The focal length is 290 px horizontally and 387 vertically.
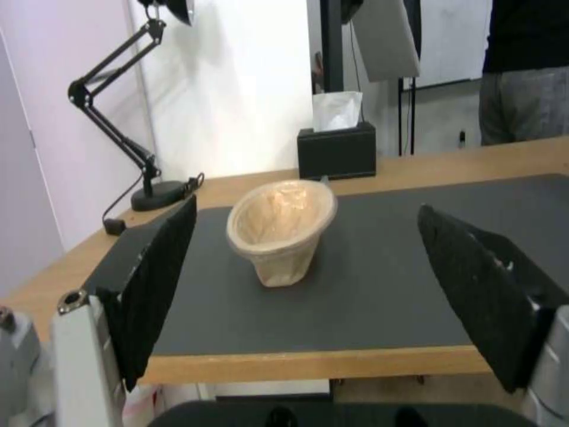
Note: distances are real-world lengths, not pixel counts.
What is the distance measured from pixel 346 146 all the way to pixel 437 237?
0.637m

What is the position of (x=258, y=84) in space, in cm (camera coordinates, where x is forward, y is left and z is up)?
(86.0, 7.5, 29.2)

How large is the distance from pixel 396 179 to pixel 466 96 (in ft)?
8.723

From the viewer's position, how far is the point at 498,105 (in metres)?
1.137

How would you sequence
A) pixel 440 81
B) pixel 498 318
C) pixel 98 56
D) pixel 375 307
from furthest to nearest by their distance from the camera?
pixel 440 81 > pixel 98 56 > pixel 375 307 > pixel 498 318

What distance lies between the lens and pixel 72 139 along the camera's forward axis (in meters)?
0.928

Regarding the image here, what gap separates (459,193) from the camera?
575mm

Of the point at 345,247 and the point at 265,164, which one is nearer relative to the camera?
the point at 345,247

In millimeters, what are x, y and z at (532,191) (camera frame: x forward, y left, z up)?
(540, -470, 33)

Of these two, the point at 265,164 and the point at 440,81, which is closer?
the point at 265,164

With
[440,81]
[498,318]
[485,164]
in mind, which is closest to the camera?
[498,318]

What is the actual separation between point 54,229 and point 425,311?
116.1cm

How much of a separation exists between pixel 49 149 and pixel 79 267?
0.624 m

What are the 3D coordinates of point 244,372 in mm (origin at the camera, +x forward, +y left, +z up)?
(310, 43, -127)

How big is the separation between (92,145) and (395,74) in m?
1.788

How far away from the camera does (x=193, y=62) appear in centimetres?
86.3

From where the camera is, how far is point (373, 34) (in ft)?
6.333

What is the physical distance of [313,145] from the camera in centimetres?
73.1

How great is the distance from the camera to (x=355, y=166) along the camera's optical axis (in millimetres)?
734

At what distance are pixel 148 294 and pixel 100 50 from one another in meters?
0.998

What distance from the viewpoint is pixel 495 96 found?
1.142m

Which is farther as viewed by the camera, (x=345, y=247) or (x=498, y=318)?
(x=345, y=247)

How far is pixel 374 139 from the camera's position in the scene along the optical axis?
2.350ft
